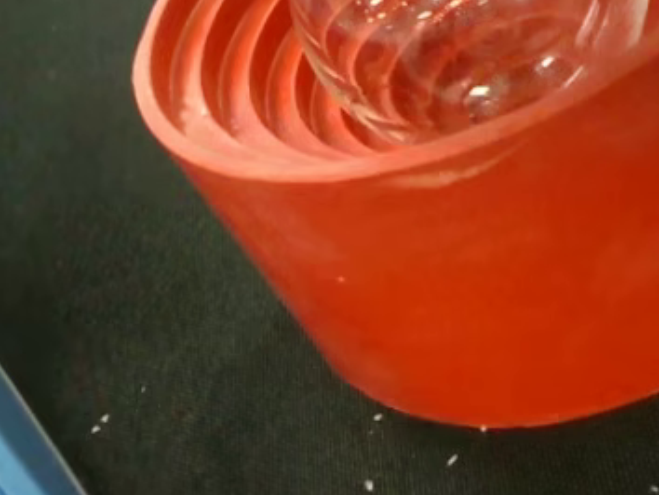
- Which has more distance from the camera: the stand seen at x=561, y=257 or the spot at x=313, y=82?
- The spot at x=313, y=82.
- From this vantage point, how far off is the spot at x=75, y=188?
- 248 mm.
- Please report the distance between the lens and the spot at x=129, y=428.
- 188 mm.
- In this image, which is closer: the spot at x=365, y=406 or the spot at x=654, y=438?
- The spot at x=654, y=438.
